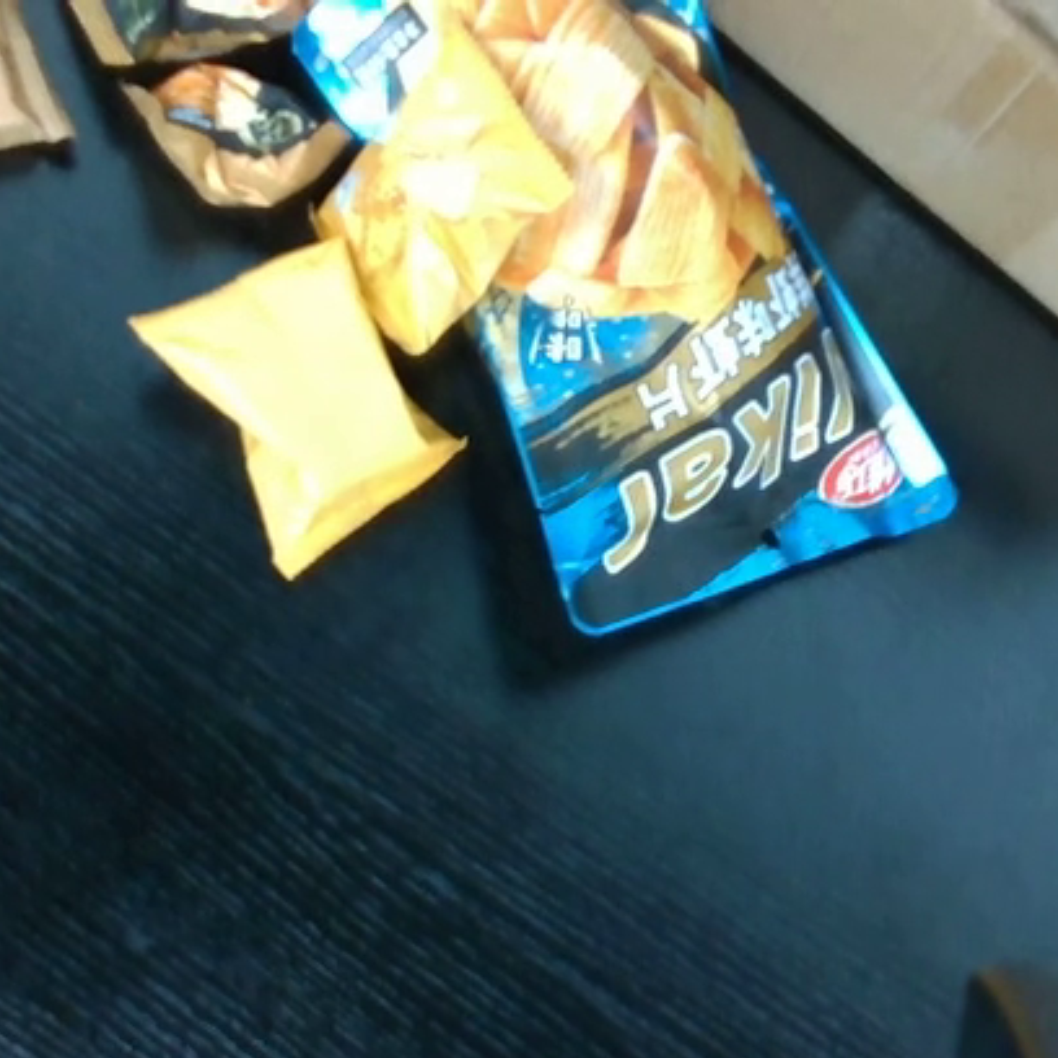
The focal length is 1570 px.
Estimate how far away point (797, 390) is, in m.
0.492
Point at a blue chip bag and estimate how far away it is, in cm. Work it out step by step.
Position in the image: (717, 429)
Edge pixels: (474, 336), (771, 192)
Size in the image = √((771 - 474)² + (336 - 192)²) = 330 px
True size ≈ 10.9 cm
Distance = focal length · true size / size in the image = 1570 · 10.9 / 330 = 51.9 cm
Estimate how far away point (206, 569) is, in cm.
48.6
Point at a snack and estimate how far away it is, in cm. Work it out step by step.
Position in the image: (335, 439)
Edge pixels: (235, 280), (374, 514)
Size in the image = √((374 - 235)² + (514 - 280)²) = 272 px
True size ≈ 8.3 cm
Distance = focal length · true size / size in the image = 1570 · 8.3 / 272 = 47.9 cm
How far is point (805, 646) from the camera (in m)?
0.517
